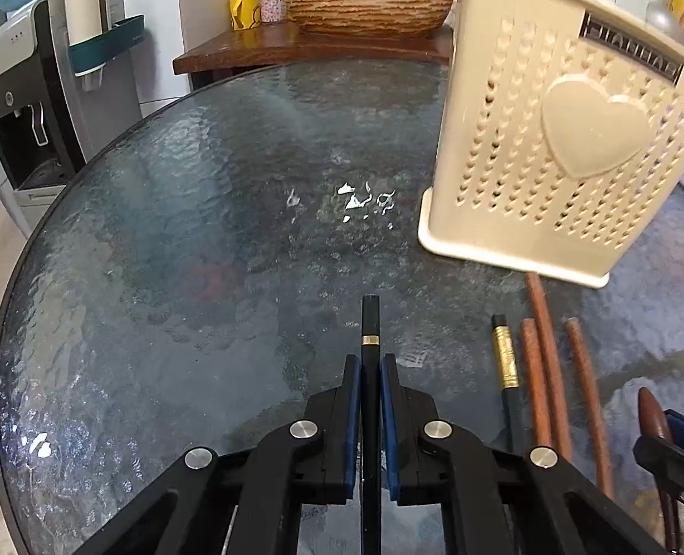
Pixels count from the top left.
What distance separates the spot at pixel (521, 239) from the camera? No need to be exact. Reply in plain English. 0.17 meters from the camera.
Guess how far the spot at pixel (609, 273) is from the lens. No need to be exact. Reply in plain English. About 0.19 meters.
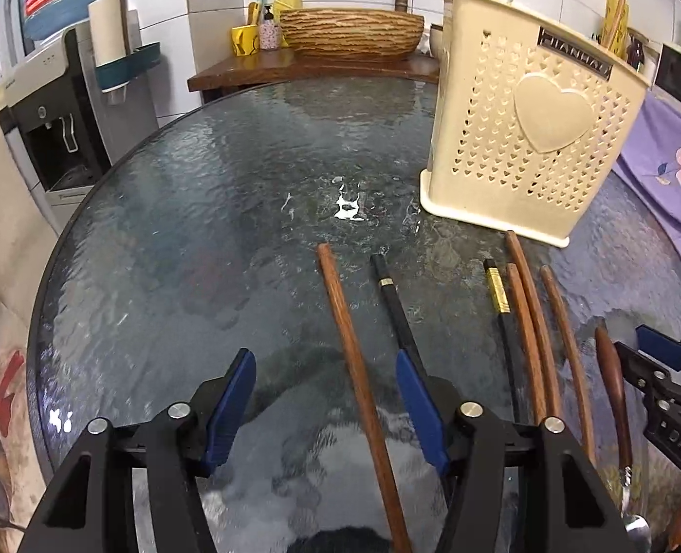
What distance separates the spot at pixel (123, 341) from the camera? No need to be exact. Reply in plain English. 0.13 meters from the camera.
Guess how far the spot at pixel (270, 366) is from the lens. No need to be exact. Reply in plain English. About 0.13 meters.
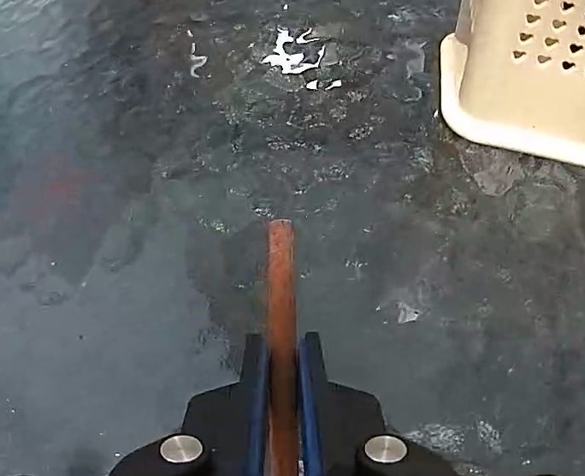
What distance separates the spot at pixel (519, 141) from the camera? No need to be exact. Reply in plain English. 0.17 meters from the camera.
Guess how far the spot at pixel (378, 378) is from the lens. No need to be exact. Reply in plain English. About 0.13 meters.
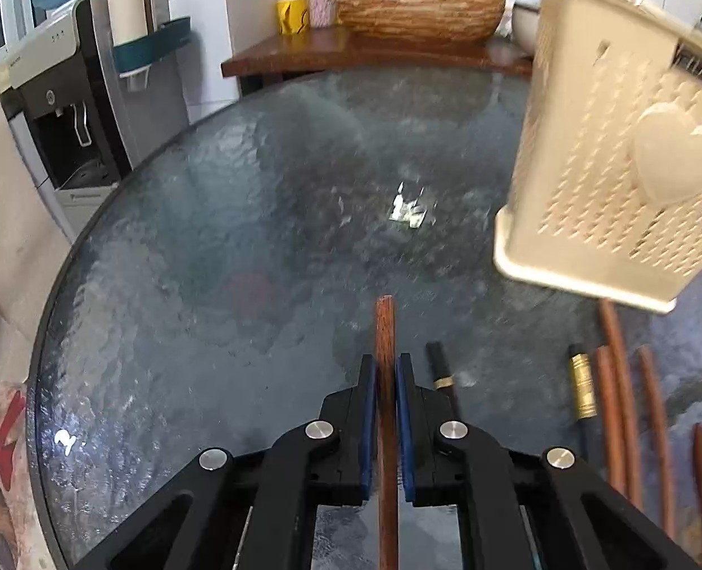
What distance separates the spot at pixel (330, 524) from the camera? No need to be exact. Reply in plain English. 0.11 meters from the camera.
Guess how far the spot at pixel (348, 416) is from the lens. No need to be exact. Reply in plain English. About 0.08 meters.
